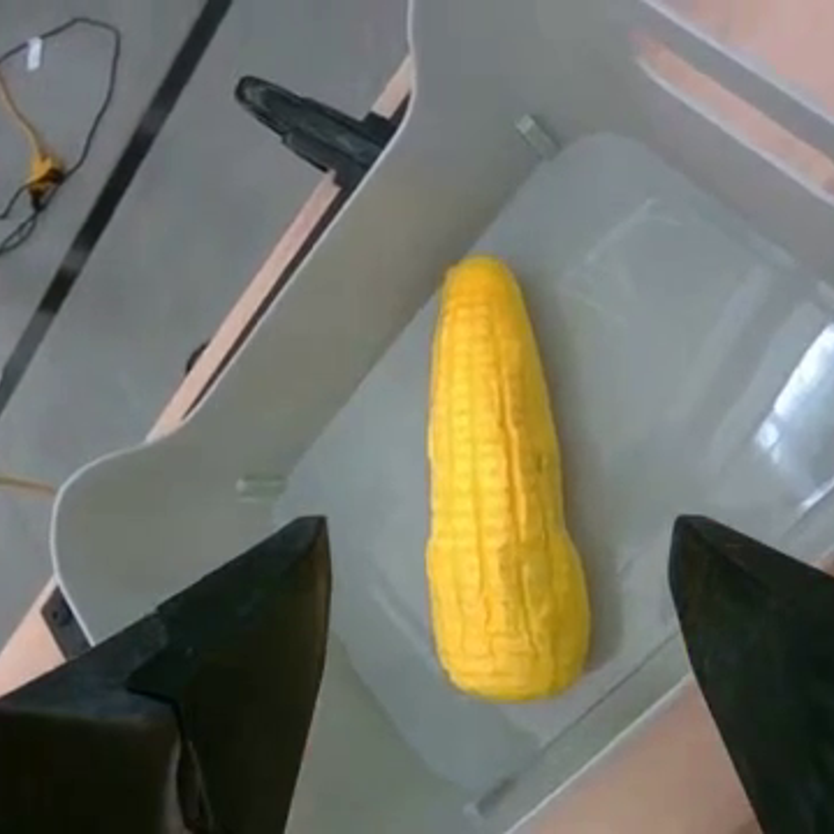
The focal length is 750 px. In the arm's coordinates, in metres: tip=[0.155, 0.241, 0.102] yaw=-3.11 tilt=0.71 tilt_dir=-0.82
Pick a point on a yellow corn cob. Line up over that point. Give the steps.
Yellow corn cob: pixel (499, 473)
Where the gripper would land: (670, 549)
Error right in the picture ~ -0.035 m
Error up in the picture ~ 0.019 m
Picture right, in the arm's axes = (cos(yaw), sin(yaw)) = (cos(-3.11), sin(-3.11)) = (-1.000, -0.032)
Picture up, in the arm's axes = (-sin(yaw), cos(yaw)) = (0.032, -1.000)
Move = error right * picture right + error up * picture up = -0.035 * (-1.000, -0.032) + 0.019 * (0.032, -1.000) = (0.036, -0.018) m
Target = tip + move = (0.155, 0.241) + (0.036, -0.018) = (0.191, 0.223) m
Length of the move = sqrt(0.036**2 + (-0.018)**2) = 0.040 m
Lined up already (within 0.02 m)? 0.040 >= 0.02, so no
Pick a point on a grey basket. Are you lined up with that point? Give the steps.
Grey basket: pixel (772, 255)
Where the gripper would land: (670, 549)
Error right in the picture ~ 0.031 m
Error up in the picture ~ 0.076 m
Picture right, in the arm's axes = (cos(yaw), sin(yaw)) = (cos(-3.11), sin(-3.11)) = (-1.000, -0.032)
Picture up, in the arm's axes = (-sin(yaw), cos(yaw)) = (0.032, -1.000)
Move = error right * picture right + error up * picture up = 0.031 * (-1.000, -0.032) + 0.076 * (0.032, -1.000) = (-0.029, -0.077) m
Target = tip + move = (0.155, 0.241) + (-0.029, -0.077) = (0.126, 0.164) m
Length of the move = sqrt((-0.029)**2 + (-0.077)**2) = 0.082 m
Lined up (within 0.02 m)? 0.082 >= 0.02, so no
